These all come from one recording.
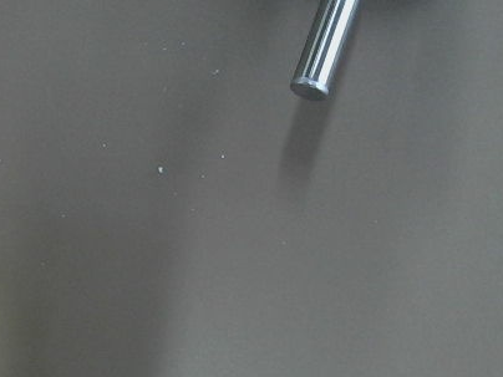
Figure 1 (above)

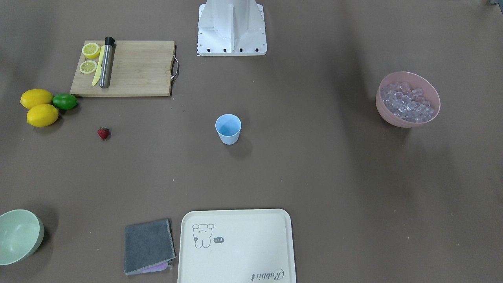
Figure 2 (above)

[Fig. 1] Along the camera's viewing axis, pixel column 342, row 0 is twenty-nine centimetres out.
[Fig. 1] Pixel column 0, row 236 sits thirty-three centimetres from the camera.
